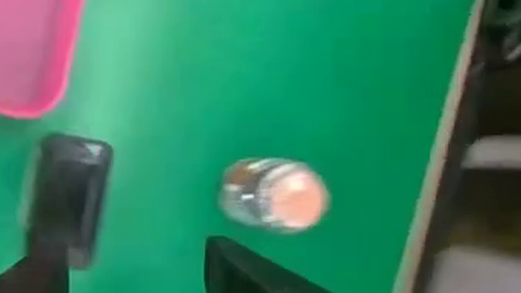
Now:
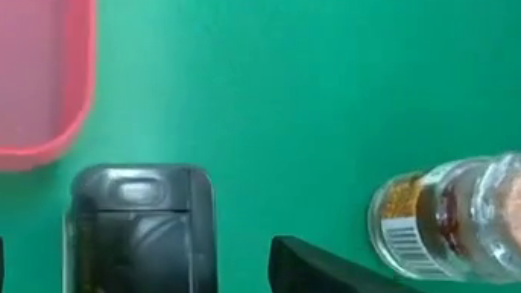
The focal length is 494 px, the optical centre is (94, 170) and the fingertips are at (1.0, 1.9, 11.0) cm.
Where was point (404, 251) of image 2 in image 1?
[233, 204]
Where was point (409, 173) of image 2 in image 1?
[250, 158]
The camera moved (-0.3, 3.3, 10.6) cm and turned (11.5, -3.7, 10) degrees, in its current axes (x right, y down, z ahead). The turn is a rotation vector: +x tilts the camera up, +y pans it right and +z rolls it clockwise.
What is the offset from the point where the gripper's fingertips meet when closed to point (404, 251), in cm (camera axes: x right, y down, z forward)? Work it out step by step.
In image 1: (233, 204)
Lens distortion: small
Without the rotation = (233, 204) rotated by (-11.5, 3.7, -10) degrees = (286, 278)
Shift in x = 286 - 404 = -118 px
Pixels from centre = 286 - 94 = 192 px
Depth = (focal length * move right - pixels from centre * move ahead) / shift = (494 * (-0.3) - 192 * 10.6) / (-118) = (-148.2 - 2035.2) / (-118) = -2183.4 / (-118) = 18.5 cm
Right of the camera = (x - centre x) * depth / focal length = (404 - 94) * 18.5 / 494 = 11.6 cm
Down from the camera = (y - centre y) * depth / focal length = (251 - 170) * 18.5 / 494 = 3.0 cm
From the fingertips = (right, down, depth) - fingertips = (11.6, 3.0, 18.5) - (1.0, 1.9, 11.0) = (10.6, 1.1, 7.5) cm
Would closing now pinch that exact spot? no
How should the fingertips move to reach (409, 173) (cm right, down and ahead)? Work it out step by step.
In image 1: (250, 158)
Lens distortion: small
Without the rotation = (250, 158) rotated by (-11.5, 3.7, -10) degrees = (292, 228)
Shift in x = 292 - 409 = -117 px
Pixels from centre = 292 - 94 = 198 px
Depth = (focal length * move right - pixels from centre * move ahead) / shift = (494 * (-0.3) - 198 * 10.6) / (-117) = (-148.2 - 2098.8) / (-117) = -2247 / (-117) = 19.2 cm
Right of the camera ~ 12.4 cm
Down from the camera ~ 0.1 cm
From the fingertips = (right, down, depth) - fingertips = (12.4, 0.1, 19.2) - (1.0, 1.9, 11.0) = (11.4, -1.8, 8.2) cm
Would closing now pinch that exact spot? no
